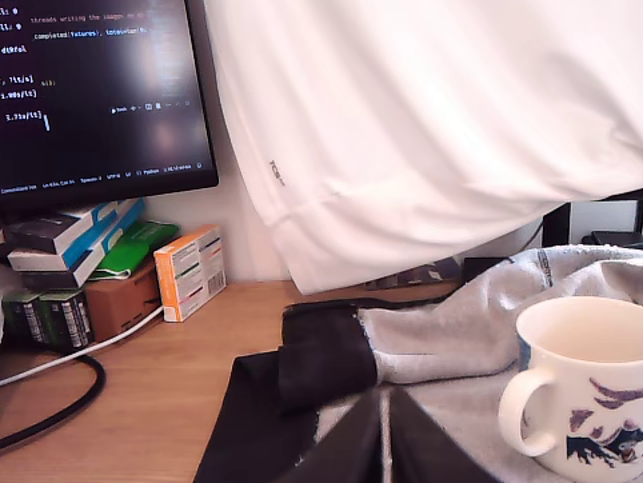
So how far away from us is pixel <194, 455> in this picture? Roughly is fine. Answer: 41 cm
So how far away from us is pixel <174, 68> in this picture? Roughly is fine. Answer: 59 cm
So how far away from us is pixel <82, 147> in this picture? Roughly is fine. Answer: 58 cm
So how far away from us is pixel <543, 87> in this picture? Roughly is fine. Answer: 47 cm
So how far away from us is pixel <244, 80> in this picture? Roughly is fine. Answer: 55 cm
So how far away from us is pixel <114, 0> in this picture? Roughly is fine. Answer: 56 cm
